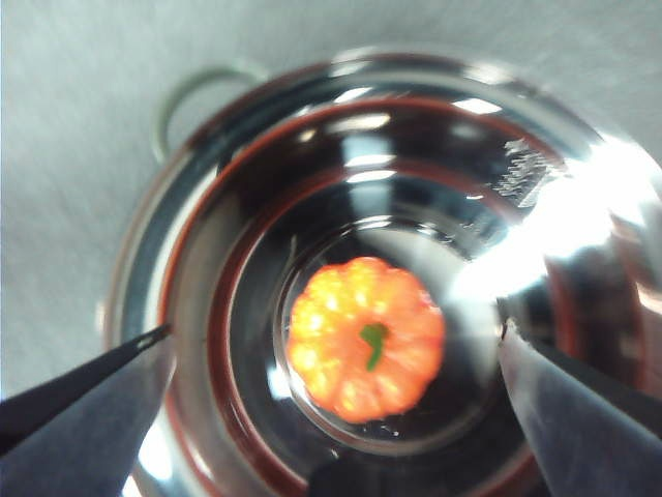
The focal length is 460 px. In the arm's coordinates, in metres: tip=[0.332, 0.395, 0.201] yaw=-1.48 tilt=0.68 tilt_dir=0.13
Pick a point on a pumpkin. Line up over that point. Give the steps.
Pumpkin: at (367, 339)
Going straight down, the gripper lands at: (342, 357)
Error right in the picture ≈ 0.011 m
Error up in the picture ≈ 0.008 m
Picture right, in the arm's axes = (cos(yaw), sin(yaw)) = (cos(-1.48), sin(-1.48)) = (0.091, -0.996)
Picture up, in the arm's axes = (-sin(yaw), cos(yaw)) = (0.996, 0.091)
Move = error right × picture right + error up × picture up = 0.011 × (0.091, -0.996) + 0.008 × (0.996, 0.091) = (0.009, -0.010) m
Goal = tip + move = (0.332, 0.395) + (0.009, -0.010) = (0.341, 0.385) m
Distance to move = √(0.009² + (-0.010)²) = 0.013 m
Lined up already (within 0.02 m)? 0.013 < 0.02, so yes
